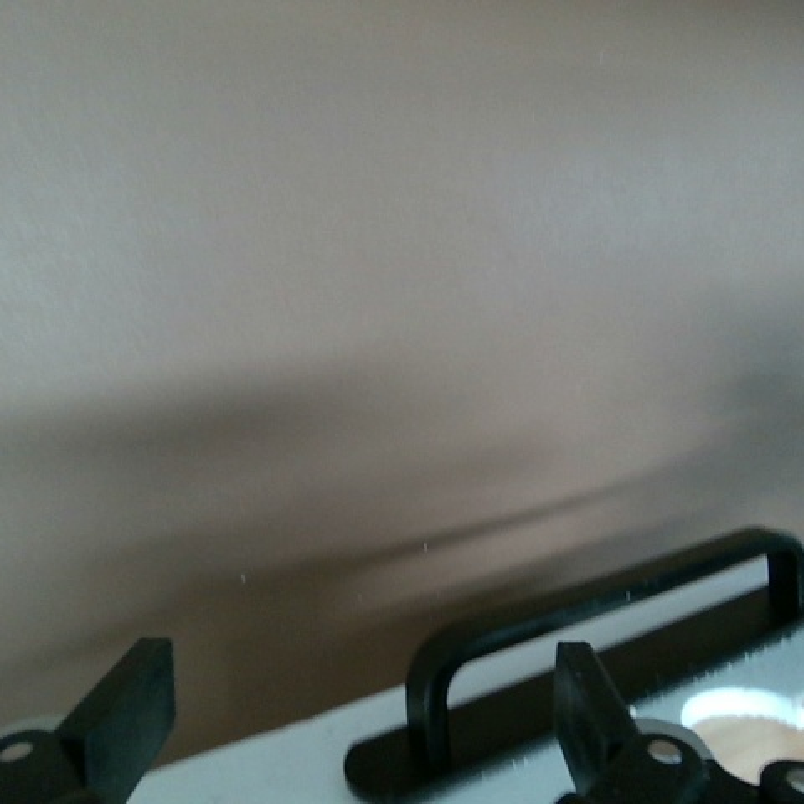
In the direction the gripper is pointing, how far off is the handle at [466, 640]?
Around 4.4 cm forward.
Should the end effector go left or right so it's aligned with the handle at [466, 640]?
Right, judging by the image.
